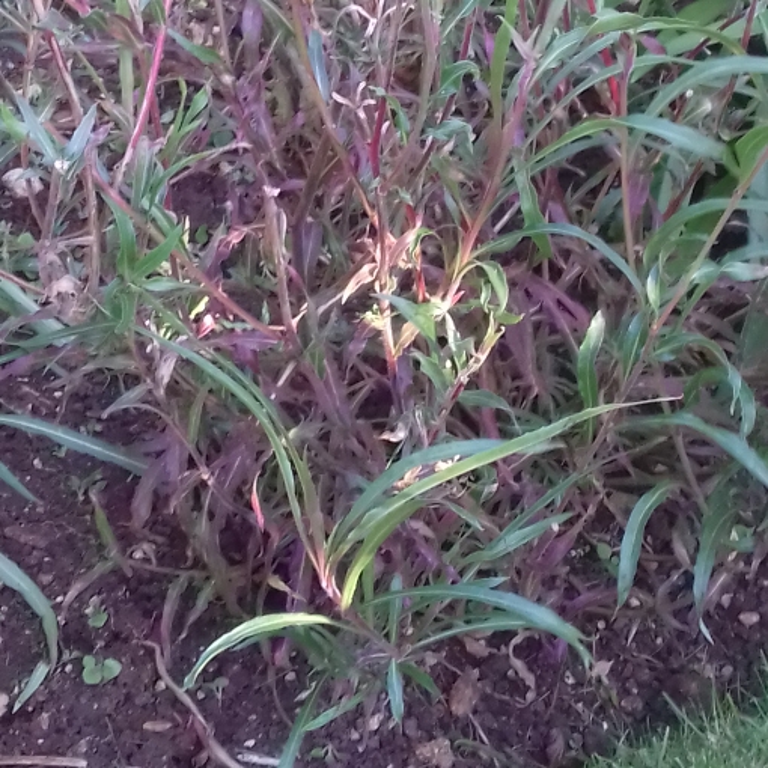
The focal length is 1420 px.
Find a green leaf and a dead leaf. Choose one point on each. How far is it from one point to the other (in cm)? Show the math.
Green leaf: pixel (417, 490), depth ≈ 76.1 cm
Dead leaf: pixel (523, 669), depth ≈ 98.4 cm
Offset in the image plane ≈ 16.1 cm
Depth offset = 98.4 - 76.1 = 22.3 cm
Straight-line distance = √(offset in the image plane² + depth offset²) = √(16.1² + 22.3²) = 27.5 cm
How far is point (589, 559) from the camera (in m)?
1.018
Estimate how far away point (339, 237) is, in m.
0.939
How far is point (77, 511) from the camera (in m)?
1.003
